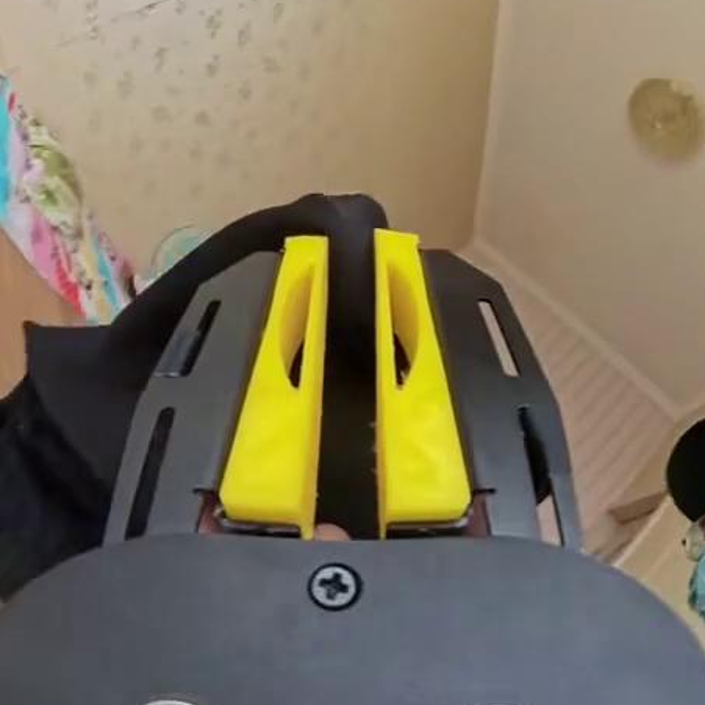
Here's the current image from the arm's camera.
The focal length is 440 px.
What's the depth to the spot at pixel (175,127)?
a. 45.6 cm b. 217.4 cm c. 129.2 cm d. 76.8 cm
c.
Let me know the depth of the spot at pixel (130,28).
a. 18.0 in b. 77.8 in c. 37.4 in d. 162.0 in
c.
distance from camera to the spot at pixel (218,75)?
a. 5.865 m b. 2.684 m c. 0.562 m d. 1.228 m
d.
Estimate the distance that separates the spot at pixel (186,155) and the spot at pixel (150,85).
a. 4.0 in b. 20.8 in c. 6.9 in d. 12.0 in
d.
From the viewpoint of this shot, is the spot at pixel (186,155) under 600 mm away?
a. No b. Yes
a.
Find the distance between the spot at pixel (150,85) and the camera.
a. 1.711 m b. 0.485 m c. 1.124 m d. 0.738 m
c.
